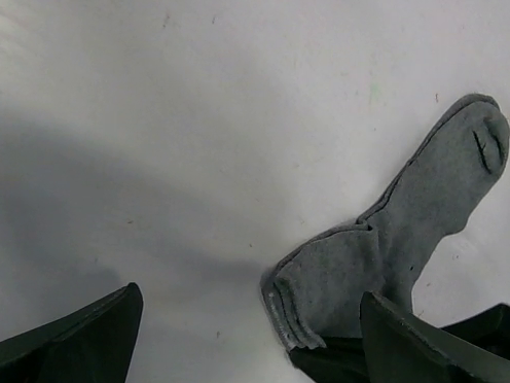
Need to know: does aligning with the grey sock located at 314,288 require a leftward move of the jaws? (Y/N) N
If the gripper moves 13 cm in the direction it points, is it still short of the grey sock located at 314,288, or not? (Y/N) N
